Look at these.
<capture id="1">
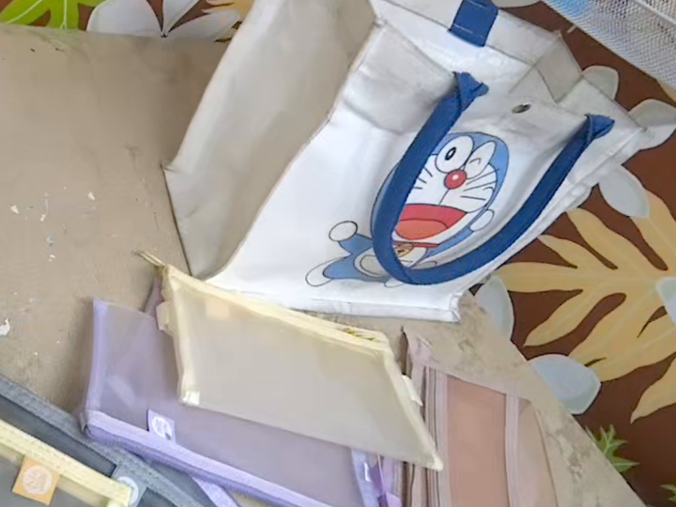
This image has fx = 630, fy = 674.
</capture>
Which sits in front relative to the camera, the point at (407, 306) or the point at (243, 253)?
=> the point at (243, 253)
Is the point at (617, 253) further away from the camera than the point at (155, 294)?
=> yes
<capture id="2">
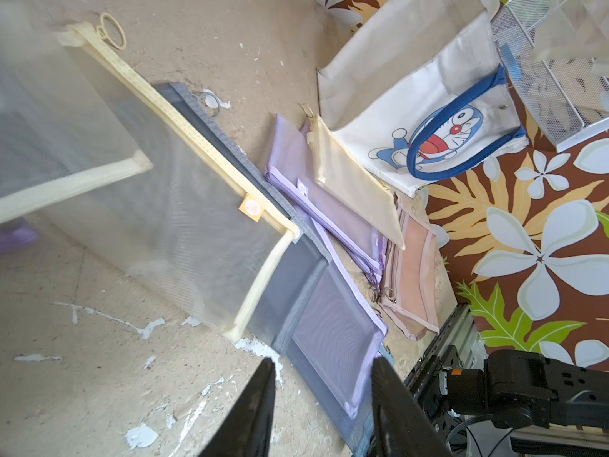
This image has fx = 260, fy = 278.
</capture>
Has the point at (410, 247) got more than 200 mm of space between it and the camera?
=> yes
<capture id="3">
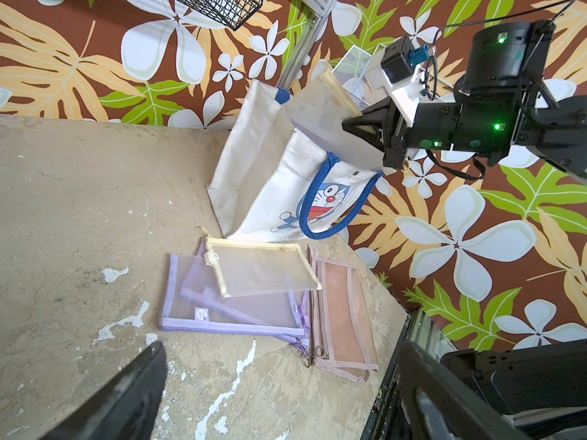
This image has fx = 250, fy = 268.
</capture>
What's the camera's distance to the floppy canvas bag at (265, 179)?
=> 404 mm
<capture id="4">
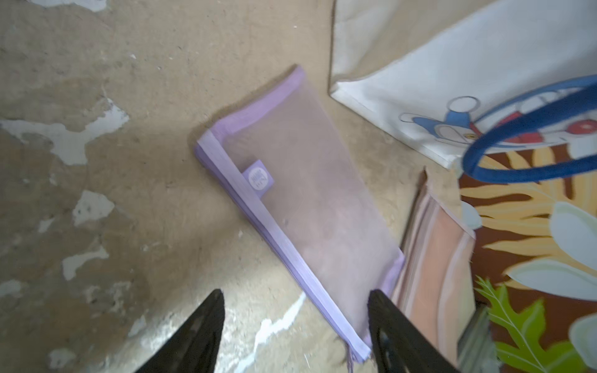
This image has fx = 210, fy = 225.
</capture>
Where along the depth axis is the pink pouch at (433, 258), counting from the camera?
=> 277 mm
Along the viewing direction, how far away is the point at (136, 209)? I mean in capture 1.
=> 516 mm
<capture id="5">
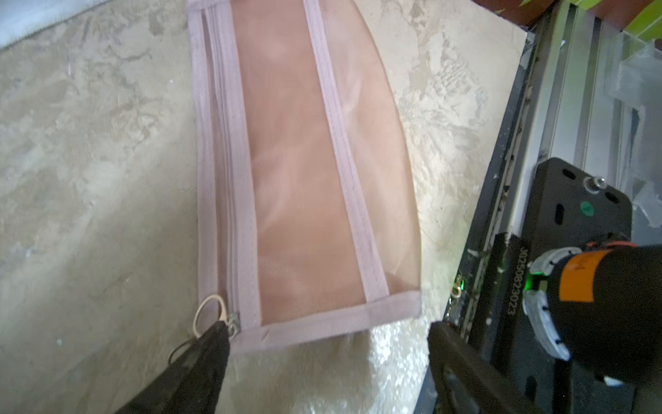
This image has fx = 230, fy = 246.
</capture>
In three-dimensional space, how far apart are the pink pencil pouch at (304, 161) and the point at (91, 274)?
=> 127 mm
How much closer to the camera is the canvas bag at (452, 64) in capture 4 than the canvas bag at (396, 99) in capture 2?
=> 187 mm
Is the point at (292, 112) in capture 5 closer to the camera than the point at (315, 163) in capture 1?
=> yes
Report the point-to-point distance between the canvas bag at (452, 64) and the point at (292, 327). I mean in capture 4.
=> 226 mm
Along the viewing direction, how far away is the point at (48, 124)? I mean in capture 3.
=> 408 mm
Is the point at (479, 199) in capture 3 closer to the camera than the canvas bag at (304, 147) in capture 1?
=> no
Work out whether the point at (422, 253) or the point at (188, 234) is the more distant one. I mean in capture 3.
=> the point at (422, 253)
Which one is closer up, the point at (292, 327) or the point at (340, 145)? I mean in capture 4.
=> the point at (292, 327)
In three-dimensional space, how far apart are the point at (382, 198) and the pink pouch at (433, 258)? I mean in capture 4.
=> 114 mm
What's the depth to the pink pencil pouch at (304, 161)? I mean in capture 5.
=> 137 mm
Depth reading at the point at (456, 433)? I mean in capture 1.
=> 555 mm
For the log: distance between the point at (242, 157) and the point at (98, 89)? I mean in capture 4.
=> 78 mm
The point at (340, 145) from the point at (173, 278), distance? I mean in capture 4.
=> 169 mm
